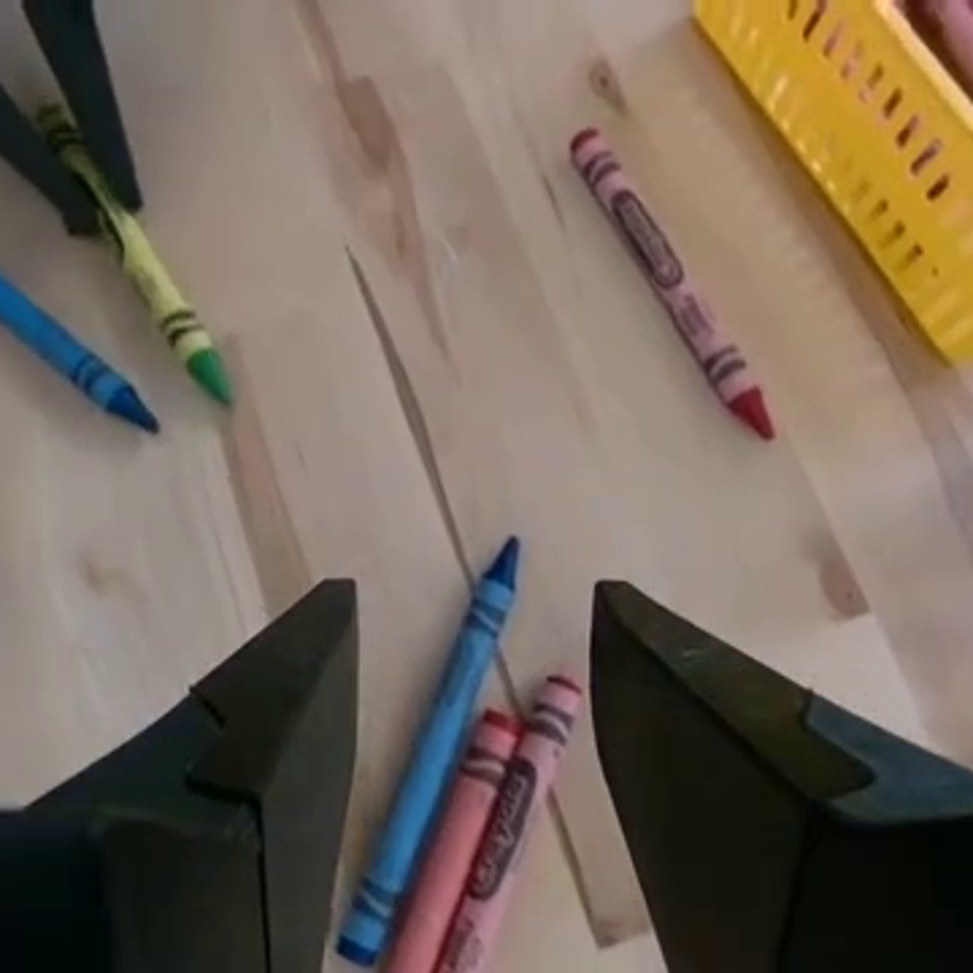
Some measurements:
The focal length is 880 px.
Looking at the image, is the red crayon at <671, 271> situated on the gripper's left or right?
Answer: right
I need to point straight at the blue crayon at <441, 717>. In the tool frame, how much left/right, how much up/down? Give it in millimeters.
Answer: left 4 millimeters; down 55 millimeters
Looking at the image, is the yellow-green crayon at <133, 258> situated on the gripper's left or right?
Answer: left
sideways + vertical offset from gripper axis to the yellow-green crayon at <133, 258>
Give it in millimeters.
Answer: left 77 millimeters; up 31 millimeters
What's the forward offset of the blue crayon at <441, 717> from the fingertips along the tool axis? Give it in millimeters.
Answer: 58 millimeters
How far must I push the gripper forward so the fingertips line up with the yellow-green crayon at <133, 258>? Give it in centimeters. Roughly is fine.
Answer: 12 centimeters
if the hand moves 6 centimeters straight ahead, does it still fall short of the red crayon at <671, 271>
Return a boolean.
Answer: true
